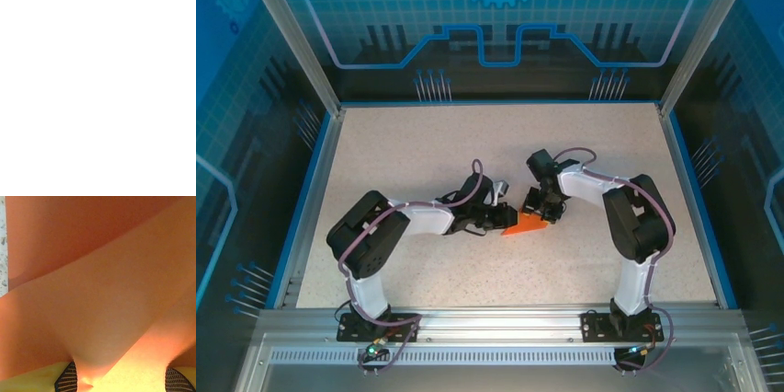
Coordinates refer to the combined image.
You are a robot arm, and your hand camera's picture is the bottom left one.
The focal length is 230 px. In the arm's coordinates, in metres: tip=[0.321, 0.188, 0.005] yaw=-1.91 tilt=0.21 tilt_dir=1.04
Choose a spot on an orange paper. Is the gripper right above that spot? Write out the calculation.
Orange paper: at (138, 263)
Going straight down, the gripper lands at: (125, 373)
Error right in the image ~ 0.004 m
Error up in the image ~ 0.048 m
Image right, in the arm's axes = (cos(yaw), sin(yaw)) = (cos(-1.91), sin(-1.91)) = (-0.333, -0.943)
Image up, in the arm's axes = (-sin(yaw), cos(yaw)) = (0.943, -0.333)
Move = error right * image right + error up * image up = 0.004 * (-0.333, -0.943) + 0.048 * (0.943, -0.333) = (0.044, -0.020) m
Target = tip + move = (0.321, 0.188) + (0.044, -0.020) = (0.365, 0.168) m
Length of the move = sqrt(0.044**2 + (-0.020)**2) = 0.048 m
Lined up (within 0.02 m)? 0.048 >= 0.02, so no
